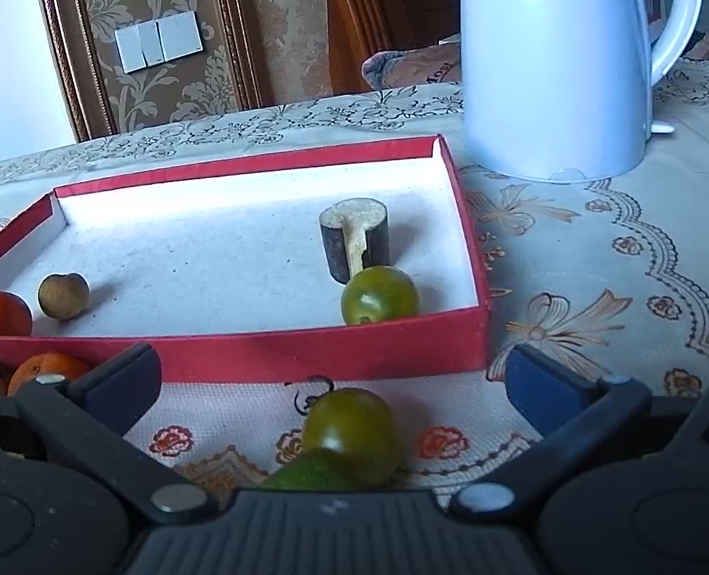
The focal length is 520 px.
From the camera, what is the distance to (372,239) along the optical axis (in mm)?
253

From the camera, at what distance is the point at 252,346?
199 millimetres

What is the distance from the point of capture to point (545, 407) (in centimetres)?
11.1

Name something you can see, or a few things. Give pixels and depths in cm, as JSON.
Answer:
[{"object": "red tray", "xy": [223, 356], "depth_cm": 20.4}, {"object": "white kettle", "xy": [552, 30], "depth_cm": 29.4}]

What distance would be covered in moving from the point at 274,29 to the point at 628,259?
1.084 metres

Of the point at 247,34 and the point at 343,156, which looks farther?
the point at 247,34

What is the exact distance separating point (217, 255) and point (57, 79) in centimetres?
78.1

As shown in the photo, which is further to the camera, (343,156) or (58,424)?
(343,156)

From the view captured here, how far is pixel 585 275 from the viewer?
24.5cm

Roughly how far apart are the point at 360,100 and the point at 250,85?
58.6 centimetres

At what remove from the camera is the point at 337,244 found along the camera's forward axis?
0.834ft

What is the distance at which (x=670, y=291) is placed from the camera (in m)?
0.222

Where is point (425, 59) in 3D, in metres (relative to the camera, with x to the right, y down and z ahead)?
(0.157, -0.487, 1.046)

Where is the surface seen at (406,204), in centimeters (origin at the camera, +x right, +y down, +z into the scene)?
(3.3, -5.3, 33.1)

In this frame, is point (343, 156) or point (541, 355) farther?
point (343, 156)

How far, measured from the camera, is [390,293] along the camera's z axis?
21.2cm

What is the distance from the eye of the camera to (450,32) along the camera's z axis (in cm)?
127.0

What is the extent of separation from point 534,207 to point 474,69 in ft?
0.390
